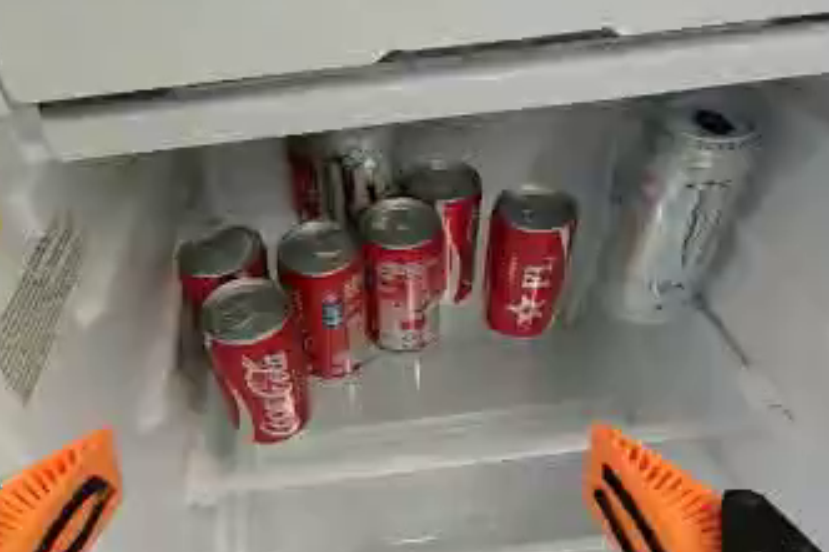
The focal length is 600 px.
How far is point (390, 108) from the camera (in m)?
0.225
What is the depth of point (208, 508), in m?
0.431
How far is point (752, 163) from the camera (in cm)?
35.7
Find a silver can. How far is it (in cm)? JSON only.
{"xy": [680, 203], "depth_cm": 37.3}
